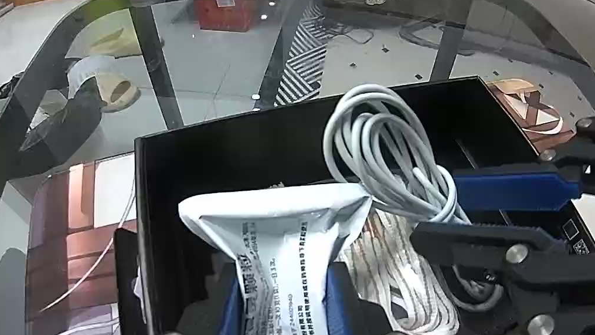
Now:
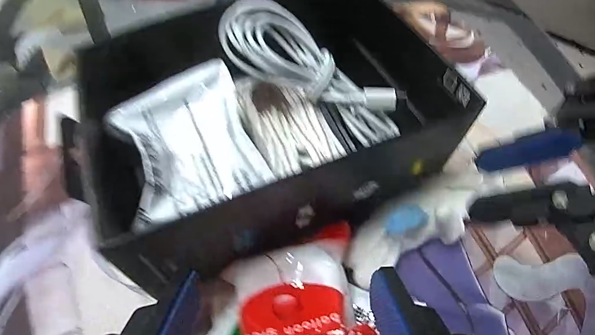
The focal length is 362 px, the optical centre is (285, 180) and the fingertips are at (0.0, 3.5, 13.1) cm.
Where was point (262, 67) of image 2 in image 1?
[375, 189]
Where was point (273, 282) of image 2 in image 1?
out of view
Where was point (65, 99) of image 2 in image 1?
[122, 180]
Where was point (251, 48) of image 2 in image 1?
[366, 165]
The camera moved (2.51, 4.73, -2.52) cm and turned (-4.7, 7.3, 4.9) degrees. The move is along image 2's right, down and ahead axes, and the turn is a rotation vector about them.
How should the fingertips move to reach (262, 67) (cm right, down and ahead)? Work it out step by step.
Same point in image 1: (375, 189)
Lens distortion: small
Without the rotation = (375, 189) rotated by (4.7, -7.3, -4.9) degrees = (327, 154)
Shift in y = 154 − 67 = 87 px
Pixels from centre = 154 − 180 = -26 px
Depth = (focal length × move down − pixels from centre × move ahead) ÷ shift = (362 × 4.73 − (-26) × (-2.52)) ÷ 87 = (1712.26 − 65.52) ÷ 87 = 1646.74 ÷ 87 = 18.9 cm
Right of the camera ≈ -1.2 cm
Down from the camera ≈ -6.1 cm
Offset = (right, down, depth) − fingertips = (-1.2, -6.1, 18.9) − (0.0, 3.5, 13.1) = (-1.2, -9.6, 5.8) cm
If I closed now, would that point be between the fingertips? no
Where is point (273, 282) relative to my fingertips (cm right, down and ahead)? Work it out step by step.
Same point in image 1: out of view, so can't triangulate
Estimated depth ≈ 14.6 cm
Right of the camera ≈ -0.5 cm
Down from the camera ≈ 4.3 cm
Offset = (right, down, depth) − fingertips = (-0.5, 4.3, 14.6) − (0.0, 3.5, 13.1) = (-0.5, 0.8, 1.5) cm
If I closed now, would that point be between the fingertips? maybe
